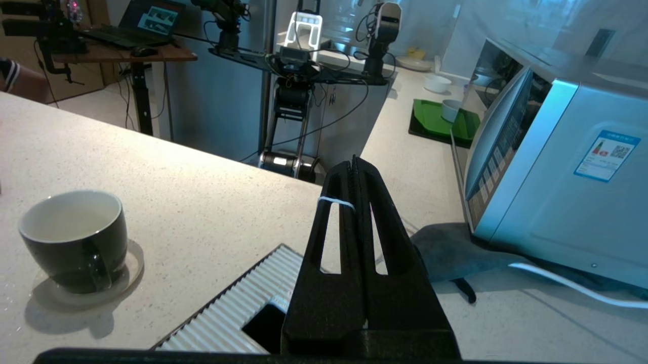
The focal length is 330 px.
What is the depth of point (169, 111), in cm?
194.2
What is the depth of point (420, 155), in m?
0.818
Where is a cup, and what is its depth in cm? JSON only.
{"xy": [76, 241], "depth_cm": 31.8}
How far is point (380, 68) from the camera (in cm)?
140.3
